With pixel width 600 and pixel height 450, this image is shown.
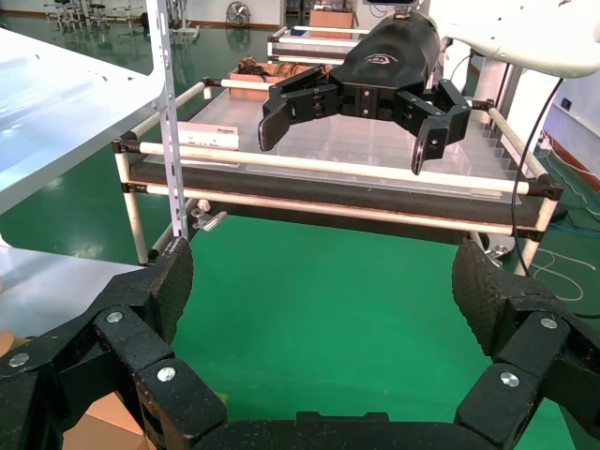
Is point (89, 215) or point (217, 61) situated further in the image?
point (217, 61)

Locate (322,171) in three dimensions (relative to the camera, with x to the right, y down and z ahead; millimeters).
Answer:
(54, -132, 1009)

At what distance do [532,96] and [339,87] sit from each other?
1.600 meters

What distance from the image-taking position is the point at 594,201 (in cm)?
257.9

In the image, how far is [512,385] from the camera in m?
0.082

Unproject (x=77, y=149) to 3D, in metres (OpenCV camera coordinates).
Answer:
(-0.248, -0.084, 0.454)

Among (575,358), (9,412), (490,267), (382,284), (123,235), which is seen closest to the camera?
(9,412)

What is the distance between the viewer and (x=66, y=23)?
470.1 centimetres

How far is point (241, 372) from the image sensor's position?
527mm

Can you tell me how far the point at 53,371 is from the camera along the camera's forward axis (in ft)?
0.305

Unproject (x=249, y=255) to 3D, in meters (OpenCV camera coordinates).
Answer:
(-0.090, 0.055, 0.731)

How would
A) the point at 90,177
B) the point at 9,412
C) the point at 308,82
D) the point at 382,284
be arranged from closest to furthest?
the point at 9,412 → the point at 308,82 → the point at 382,284 → the point at 90,177

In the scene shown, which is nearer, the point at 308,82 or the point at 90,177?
the point at 308,82

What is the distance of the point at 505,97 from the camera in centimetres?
171.1

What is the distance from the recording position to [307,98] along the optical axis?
0.309m

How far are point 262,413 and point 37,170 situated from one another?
0.359 m

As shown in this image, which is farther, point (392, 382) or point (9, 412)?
point (392, 382)

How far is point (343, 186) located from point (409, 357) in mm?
550

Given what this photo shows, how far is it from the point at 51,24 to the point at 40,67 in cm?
524.0

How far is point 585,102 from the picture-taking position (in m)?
2.820

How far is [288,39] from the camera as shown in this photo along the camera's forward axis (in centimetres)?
284.8

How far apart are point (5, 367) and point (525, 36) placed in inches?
23.77

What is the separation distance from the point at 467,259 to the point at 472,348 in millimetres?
496
